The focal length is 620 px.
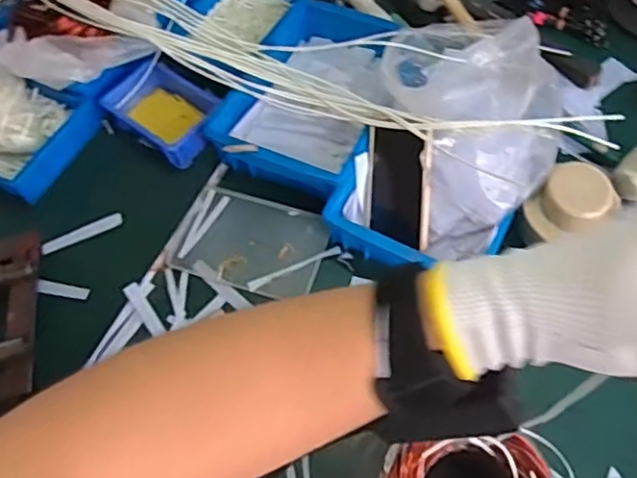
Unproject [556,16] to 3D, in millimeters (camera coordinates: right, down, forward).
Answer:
(392, -364, 938)

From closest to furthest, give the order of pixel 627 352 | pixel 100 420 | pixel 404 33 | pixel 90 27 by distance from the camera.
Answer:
1. pixel 627 352
2. pixel 100 420
3. pixel 404 33
4. pixel 90 27

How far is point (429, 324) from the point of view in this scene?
255mm

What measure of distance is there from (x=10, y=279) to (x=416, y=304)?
2.115 ft

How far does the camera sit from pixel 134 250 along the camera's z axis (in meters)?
0.815

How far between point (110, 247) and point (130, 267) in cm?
4.2

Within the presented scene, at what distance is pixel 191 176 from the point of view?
0.857 meters

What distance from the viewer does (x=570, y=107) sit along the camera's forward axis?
85.1 cm

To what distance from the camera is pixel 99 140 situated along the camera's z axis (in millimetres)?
905

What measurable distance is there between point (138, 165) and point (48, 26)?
0.790ft

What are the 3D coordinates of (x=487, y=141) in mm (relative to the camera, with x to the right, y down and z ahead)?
(193, -111, 676)

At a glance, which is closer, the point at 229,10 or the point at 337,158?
the point at 337,158

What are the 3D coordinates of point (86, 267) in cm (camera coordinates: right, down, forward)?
(-28.3, 3.1, 81.3)

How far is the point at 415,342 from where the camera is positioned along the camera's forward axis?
25.8 cm

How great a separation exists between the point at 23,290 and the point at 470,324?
2.188ft

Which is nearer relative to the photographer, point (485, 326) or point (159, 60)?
point (485, 326)

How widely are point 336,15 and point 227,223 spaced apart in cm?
36.6

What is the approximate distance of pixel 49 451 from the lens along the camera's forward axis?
27.6 cm

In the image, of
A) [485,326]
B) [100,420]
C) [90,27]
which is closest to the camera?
[485,326]

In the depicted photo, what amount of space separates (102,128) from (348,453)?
56.3 cm

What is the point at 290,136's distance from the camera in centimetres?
86.1

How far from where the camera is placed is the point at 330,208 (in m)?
0.736

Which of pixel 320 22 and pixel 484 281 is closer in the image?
pixel 484 281
